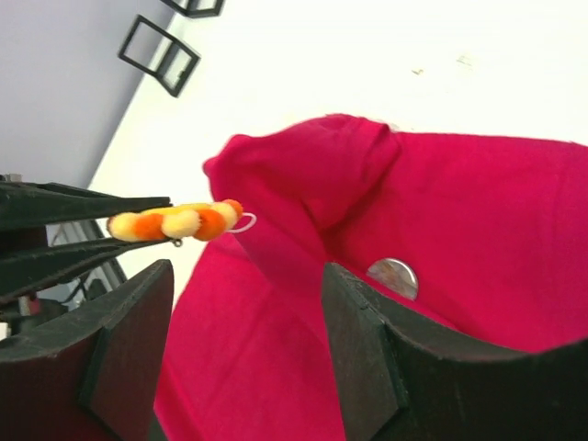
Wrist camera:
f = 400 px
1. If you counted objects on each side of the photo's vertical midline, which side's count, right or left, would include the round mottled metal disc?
right
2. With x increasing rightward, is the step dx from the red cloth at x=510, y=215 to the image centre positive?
no
